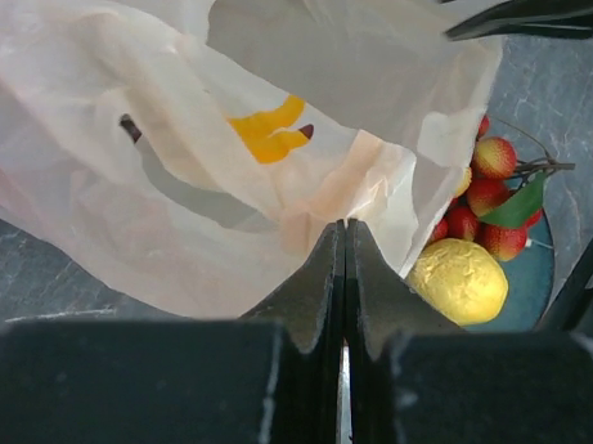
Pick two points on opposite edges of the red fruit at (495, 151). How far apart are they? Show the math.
Actual size ≈ 3.5 cm
Endpoints: (495, 137), (495, 178)
Size in pixels = 178 - 137 = 41 px
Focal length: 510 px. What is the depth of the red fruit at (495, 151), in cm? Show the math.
Depth = focal length × actual size / size in pixels = 510 × 3.5 / 41 = 43.5 cm
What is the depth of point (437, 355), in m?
0.033
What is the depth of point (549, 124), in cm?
59.9
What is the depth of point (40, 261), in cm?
35.1
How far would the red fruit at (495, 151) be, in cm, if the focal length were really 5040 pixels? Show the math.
Depth = focal length × actual size / size in pixels = 5040 × 3.5 / 41 = 430.2 cm
